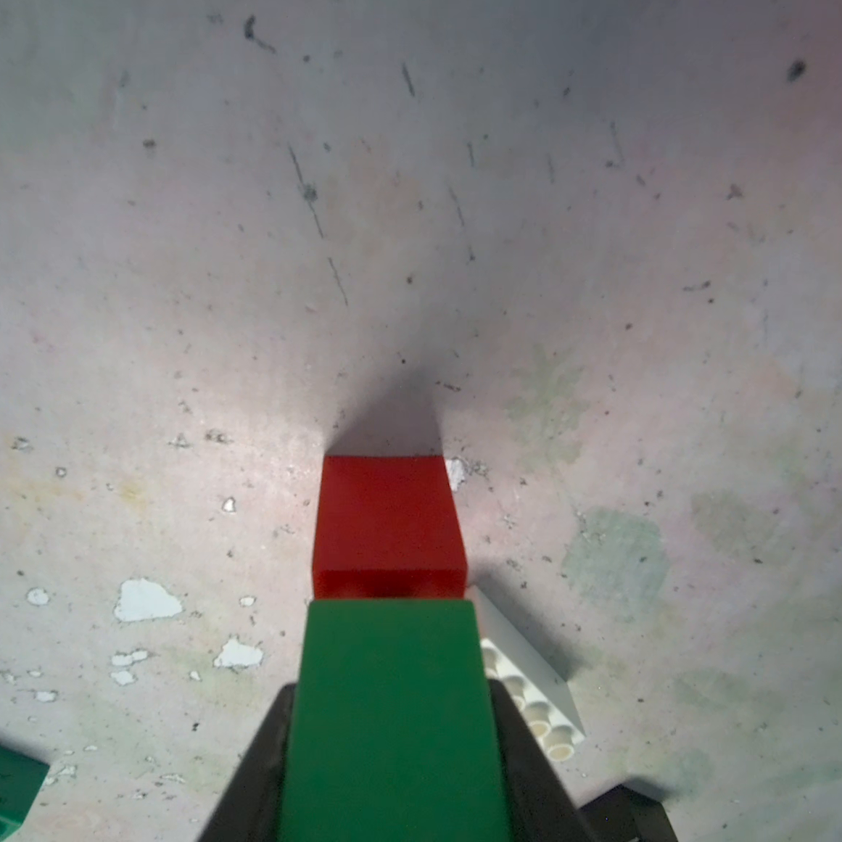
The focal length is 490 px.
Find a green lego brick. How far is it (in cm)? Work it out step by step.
Pixel: (396, 771)
Edges: (292, 720), (493, 720)
Size in the image = 493 - 292 = 201 px
Real size ~ 2.9 cm
Distance = focal length * real size / size in the image = 490 * 2.9 / 201 = 7.1 cm
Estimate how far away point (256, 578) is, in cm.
15.0
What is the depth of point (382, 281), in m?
0.11
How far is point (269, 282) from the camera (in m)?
0.11
